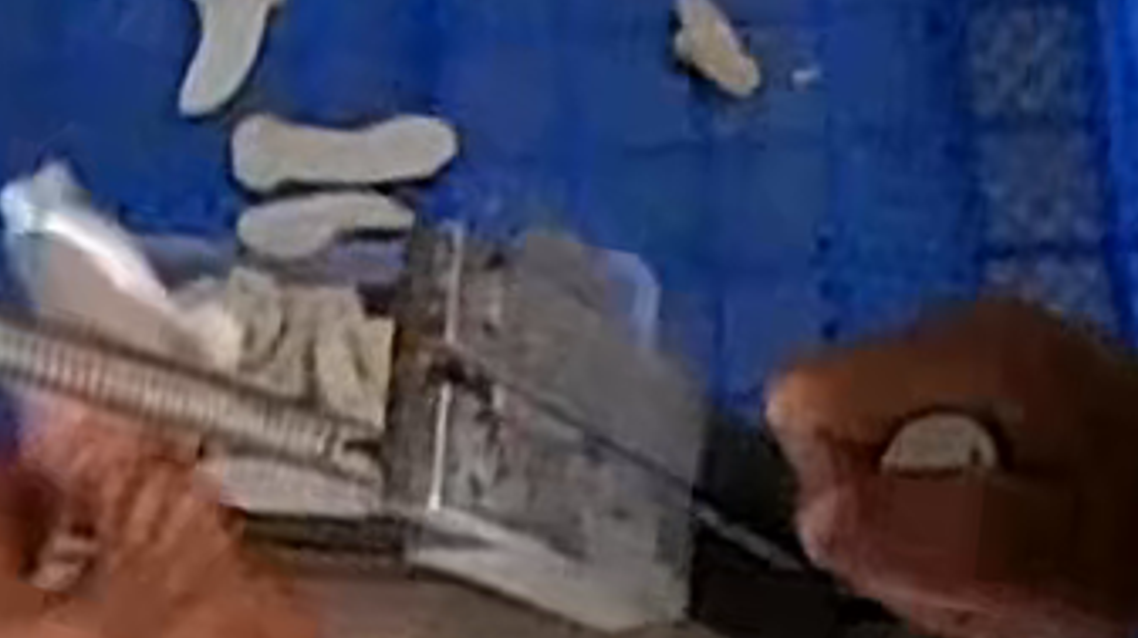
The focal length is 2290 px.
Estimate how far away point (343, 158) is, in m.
0.790
